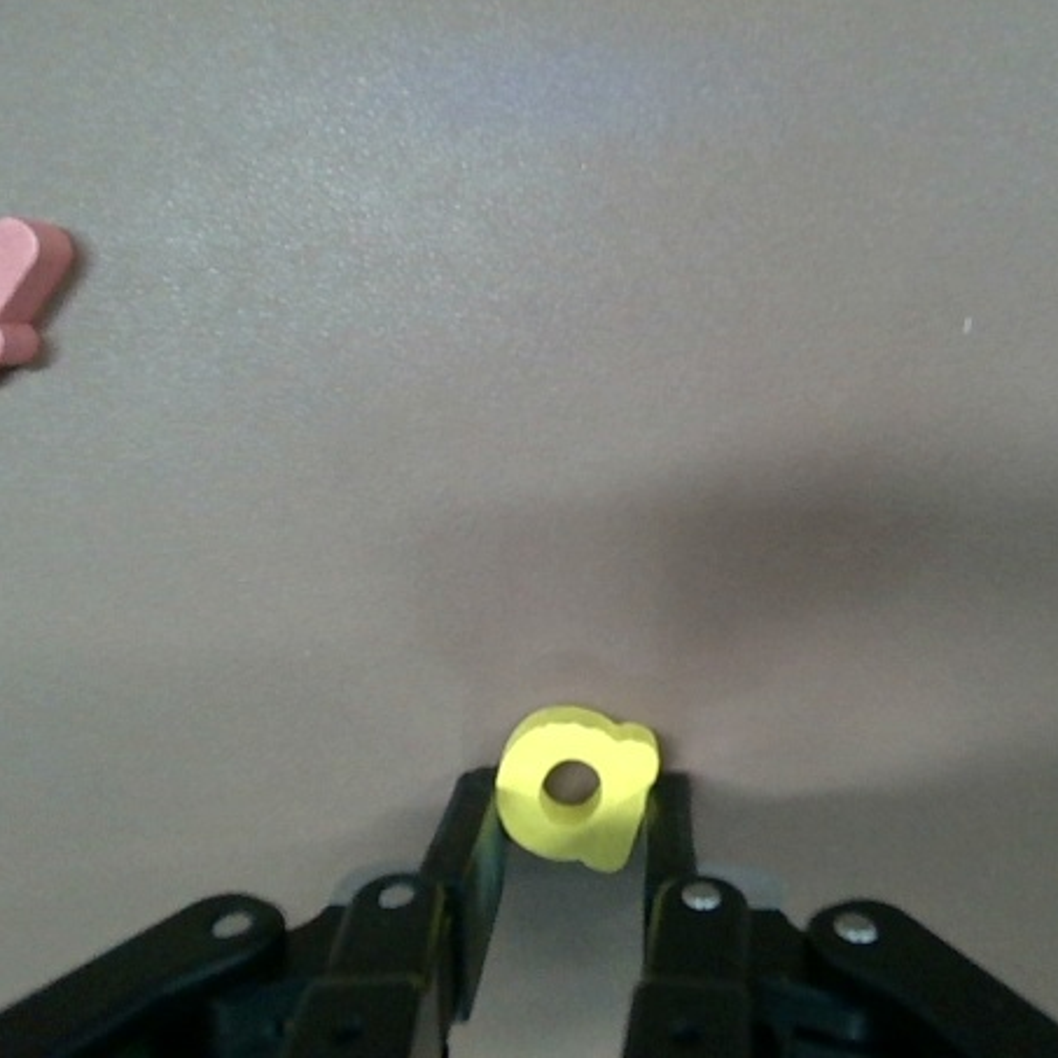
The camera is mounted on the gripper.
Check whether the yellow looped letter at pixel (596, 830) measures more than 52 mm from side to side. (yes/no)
No.

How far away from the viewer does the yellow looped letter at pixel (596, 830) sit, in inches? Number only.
5.8

